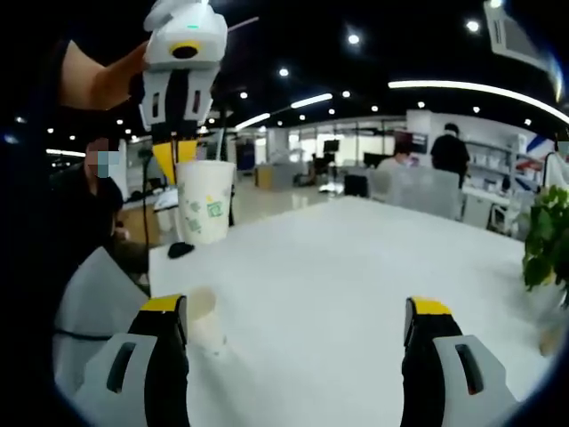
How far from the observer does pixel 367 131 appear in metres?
5.244

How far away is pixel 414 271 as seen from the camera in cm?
41.0

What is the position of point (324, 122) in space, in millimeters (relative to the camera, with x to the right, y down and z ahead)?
(1015, -3047, 5526)

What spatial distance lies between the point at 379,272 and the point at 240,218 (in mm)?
3311

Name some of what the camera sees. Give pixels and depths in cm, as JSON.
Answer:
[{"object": "desk", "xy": [356, 285], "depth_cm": 39.3}]

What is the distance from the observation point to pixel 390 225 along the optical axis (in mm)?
735

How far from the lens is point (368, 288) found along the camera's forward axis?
375 mm

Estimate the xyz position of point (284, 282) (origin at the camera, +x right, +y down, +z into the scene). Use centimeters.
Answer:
(-2.2, 15.3, 41.5)

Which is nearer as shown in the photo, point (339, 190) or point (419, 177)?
point (419, 177)

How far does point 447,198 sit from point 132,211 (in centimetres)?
249.8

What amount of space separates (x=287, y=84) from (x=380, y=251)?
4.400 meters

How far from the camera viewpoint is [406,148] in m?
2.445

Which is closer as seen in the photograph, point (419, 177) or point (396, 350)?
point (396, 350)

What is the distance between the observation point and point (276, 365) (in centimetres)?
21.2

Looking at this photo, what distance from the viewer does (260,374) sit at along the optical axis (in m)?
0.195

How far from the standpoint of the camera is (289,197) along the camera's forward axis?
4.835m

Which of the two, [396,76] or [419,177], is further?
[396,76]

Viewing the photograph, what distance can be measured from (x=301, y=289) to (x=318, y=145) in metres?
5.960
